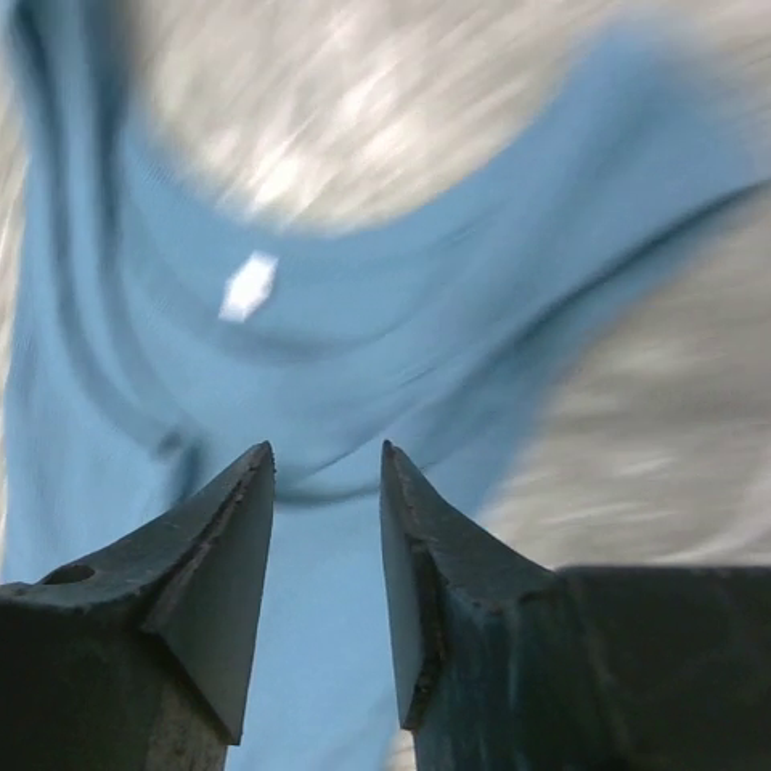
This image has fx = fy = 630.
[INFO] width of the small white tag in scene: 1.7 cm
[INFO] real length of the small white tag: 2.7 cm
